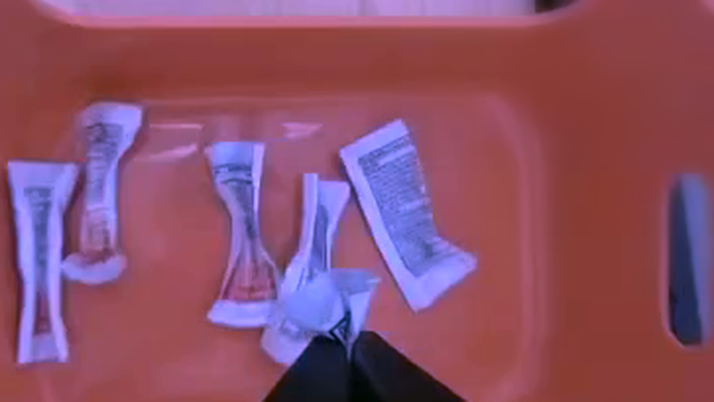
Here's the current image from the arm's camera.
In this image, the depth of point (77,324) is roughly 19.3 cm.
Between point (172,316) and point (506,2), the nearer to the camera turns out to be point (172,316).
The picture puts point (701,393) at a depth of 17.9 cm.
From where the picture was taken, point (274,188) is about 21.0 cm away.
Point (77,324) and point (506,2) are 18.1 cm apart.
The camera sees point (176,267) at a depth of 20.1 cm.
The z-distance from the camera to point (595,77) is 20.0 cm.
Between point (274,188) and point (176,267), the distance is 4.1 cm.
